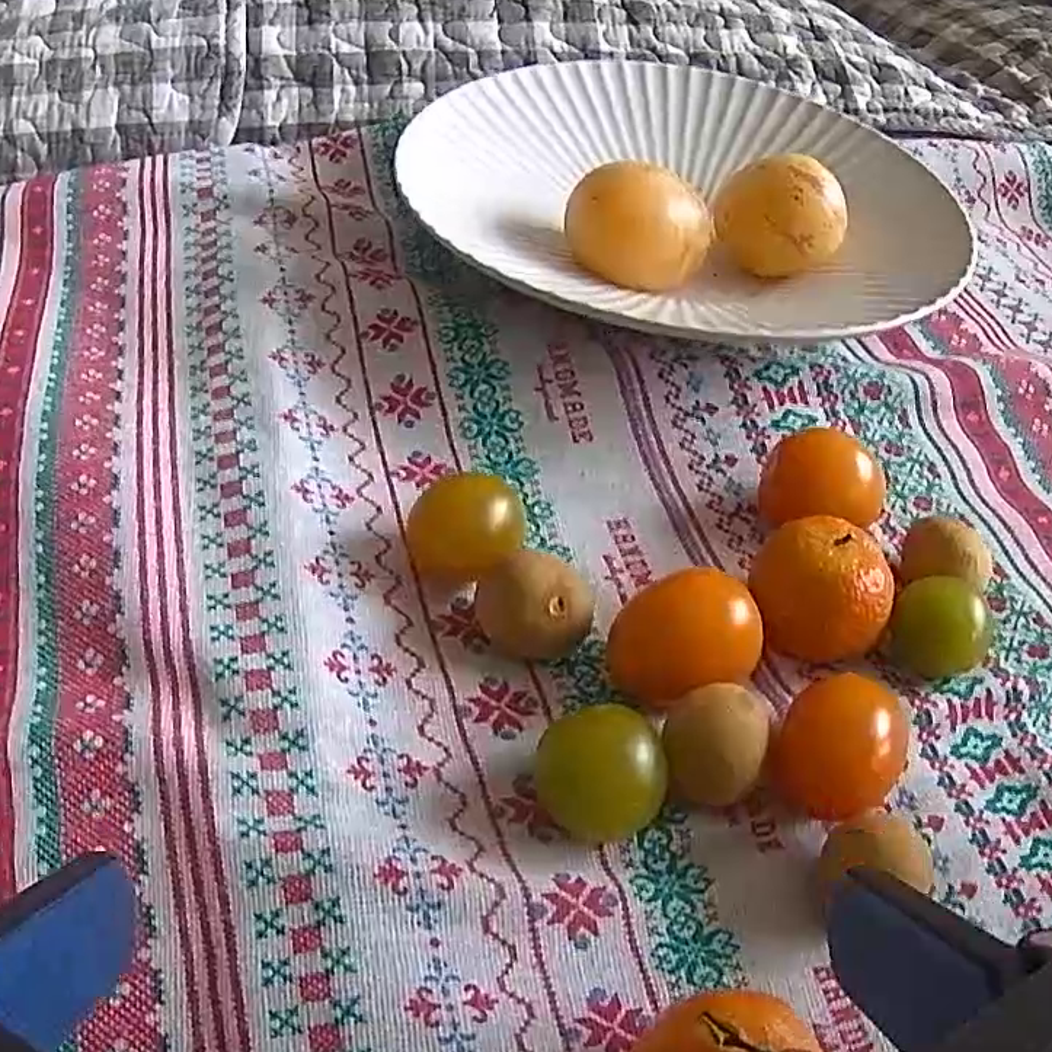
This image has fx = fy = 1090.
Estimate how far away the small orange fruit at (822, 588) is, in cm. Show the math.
Physical size ≈ 3.7 cm
Edge pixels: (751, 588), (894, 588)
Apparent size = 894 - 751 = 143 px
Distance = focal length · physical size / apparent size = 1090 · 3.7 / 143 = 28.2 cm
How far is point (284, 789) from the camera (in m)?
0.235
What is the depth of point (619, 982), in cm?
21.7
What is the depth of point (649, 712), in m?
0.255
